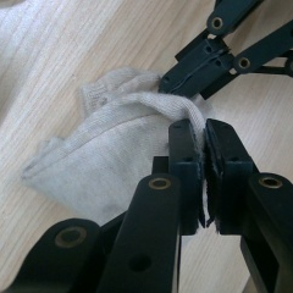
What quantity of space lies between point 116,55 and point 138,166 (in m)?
0.069

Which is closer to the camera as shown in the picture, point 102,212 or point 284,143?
point 102,212

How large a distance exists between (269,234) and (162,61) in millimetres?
125

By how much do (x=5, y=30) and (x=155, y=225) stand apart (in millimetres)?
138

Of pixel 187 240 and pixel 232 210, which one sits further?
pixel 187 240

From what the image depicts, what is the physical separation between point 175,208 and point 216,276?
13.0 cm

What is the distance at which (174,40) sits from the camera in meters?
0.160

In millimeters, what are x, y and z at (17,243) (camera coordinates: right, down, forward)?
(-68, 52, 150)

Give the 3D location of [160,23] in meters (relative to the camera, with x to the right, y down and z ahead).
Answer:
(0.009, -0.074, 0.159)

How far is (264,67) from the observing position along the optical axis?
4.63 inches

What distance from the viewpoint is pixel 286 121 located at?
6.83 inches

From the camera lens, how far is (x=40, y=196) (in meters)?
0.150

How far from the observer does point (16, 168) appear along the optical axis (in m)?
0.149

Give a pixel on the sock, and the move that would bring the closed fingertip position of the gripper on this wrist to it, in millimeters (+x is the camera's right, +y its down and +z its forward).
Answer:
(105, 152), offset (-37, 7, 23)

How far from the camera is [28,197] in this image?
0.492 feet

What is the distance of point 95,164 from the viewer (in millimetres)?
130

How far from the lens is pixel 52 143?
145 mm
